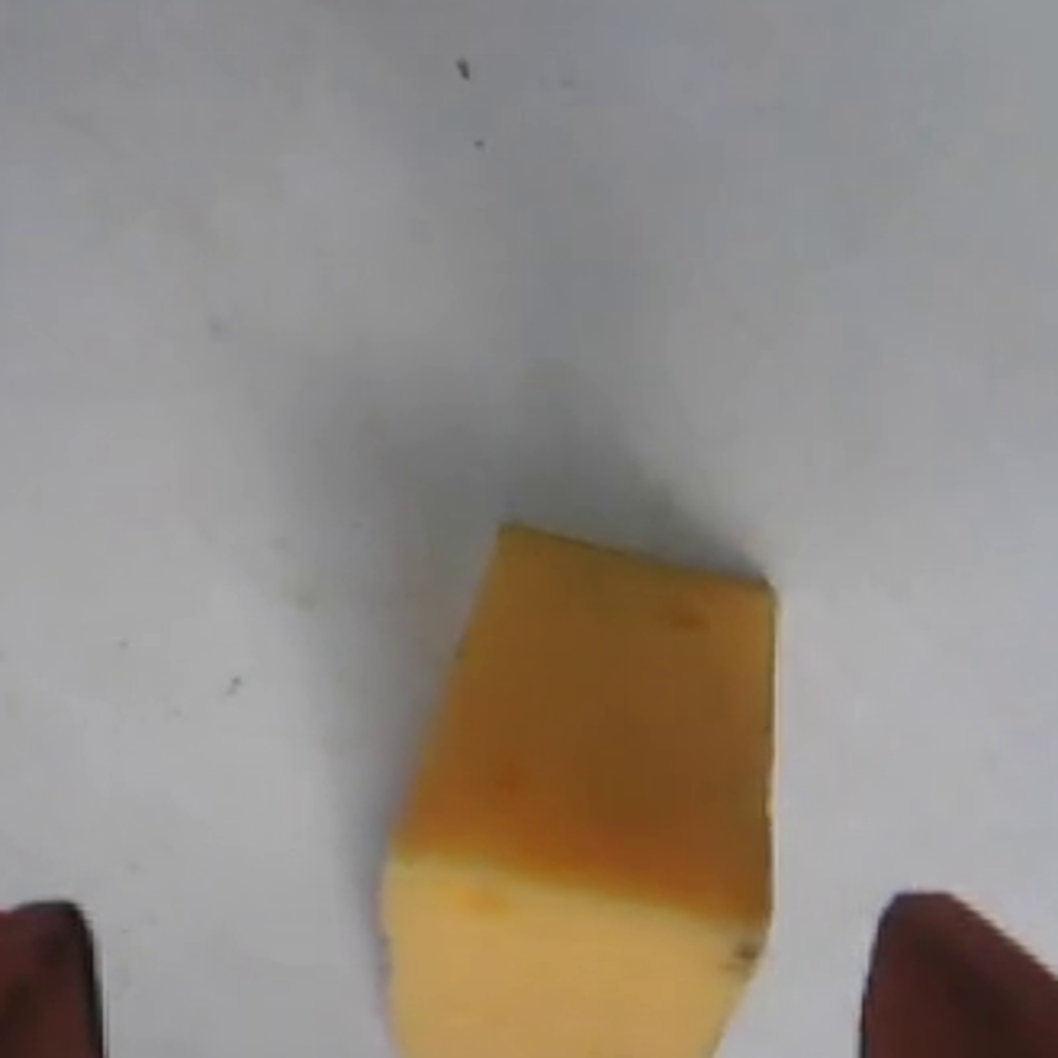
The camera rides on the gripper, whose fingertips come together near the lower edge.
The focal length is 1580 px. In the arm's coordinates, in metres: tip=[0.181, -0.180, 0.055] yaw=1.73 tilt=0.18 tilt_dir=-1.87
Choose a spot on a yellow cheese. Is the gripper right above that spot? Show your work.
Yellow cheese: at (580, 850)
Where the gripper would land: (512, 938)
Gap right in the picture ~ 0.005 m
Gap up in the picture ~ 0.007 m
Picture right, in the arm's axes = (cos(yaw), sin(yaw)) = (cos(1.73), sin(1.73)) = (-0.159, 0.987)
Picture up, in the arm's axes = (-sin(yaw), cos(yaw)) = (-0.987, -0.159)
Move = gap right * picture right + gap up * picture up = 0.005 * (-0.159, 0.987) + 0.007 * (-0.987, -0.159) = (-0.008, 0.004) m
Goal = tip + move = (0.181, -0.180) + (-0.008, 0.004) = (0.173, -0.176) m
Length of the move = sqrt((-0.008)**2 + 0.004**2) = 0.009 m
Lined up (within 0.02 m)? 0.009 < 0.02, so yes
